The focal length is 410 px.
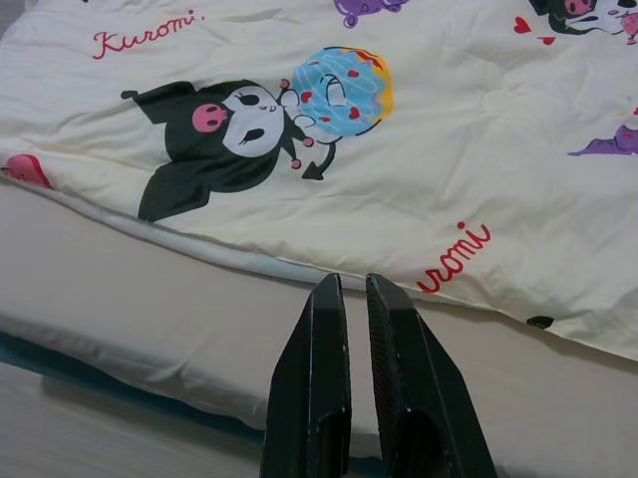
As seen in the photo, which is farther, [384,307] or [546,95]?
[546,95]

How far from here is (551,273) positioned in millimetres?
351

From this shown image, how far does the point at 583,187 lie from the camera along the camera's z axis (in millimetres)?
370

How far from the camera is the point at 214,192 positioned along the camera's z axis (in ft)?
1.362

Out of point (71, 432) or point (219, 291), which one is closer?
point (219, 291)

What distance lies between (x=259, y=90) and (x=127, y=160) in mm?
161

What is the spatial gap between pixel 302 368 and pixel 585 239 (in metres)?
0.367

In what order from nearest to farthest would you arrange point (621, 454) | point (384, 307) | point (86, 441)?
point (384, 307), point (621, 454), point (86, 441)

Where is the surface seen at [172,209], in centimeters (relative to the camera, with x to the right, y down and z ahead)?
(-14.6, -3.1, 41.1)

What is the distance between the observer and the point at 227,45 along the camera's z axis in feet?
1.601

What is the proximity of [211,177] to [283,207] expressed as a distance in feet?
0.276

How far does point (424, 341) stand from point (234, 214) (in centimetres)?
34.3

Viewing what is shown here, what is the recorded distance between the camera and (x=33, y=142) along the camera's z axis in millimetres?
439

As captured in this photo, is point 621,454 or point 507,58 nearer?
point 621,454

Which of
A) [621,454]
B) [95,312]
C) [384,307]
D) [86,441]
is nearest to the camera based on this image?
[384,307]

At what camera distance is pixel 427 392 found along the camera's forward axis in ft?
0.231

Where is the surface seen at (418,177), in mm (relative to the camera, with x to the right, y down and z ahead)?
(98, -61, 398)

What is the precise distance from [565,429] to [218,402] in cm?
31.2

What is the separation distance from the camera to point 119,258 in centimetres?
42.0

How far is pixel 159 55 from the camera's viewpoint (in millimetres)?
488

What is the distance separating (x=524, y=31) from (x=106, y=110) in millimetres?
484

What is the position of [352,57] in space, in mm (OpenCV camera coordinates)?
(40, -210, 464)

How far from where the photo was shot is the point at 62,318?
1.327 ft
